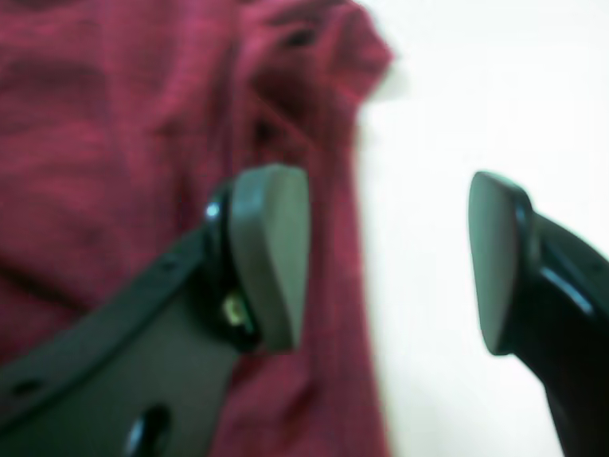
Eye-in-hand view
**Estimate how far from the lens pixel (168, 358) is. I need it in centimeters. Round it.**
roughly 8cm

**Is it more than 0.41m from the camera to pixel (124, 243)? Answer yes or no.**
no

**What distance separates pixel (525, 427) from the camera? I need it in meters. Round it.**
roughly 0.16m

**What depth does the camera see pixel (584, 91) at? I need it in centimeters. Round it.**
roughly 19cm

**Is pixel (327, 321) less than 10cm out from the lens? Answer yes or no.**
no

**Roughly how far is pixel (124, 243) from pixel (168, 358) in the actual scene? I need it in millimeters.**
roughly 106mm

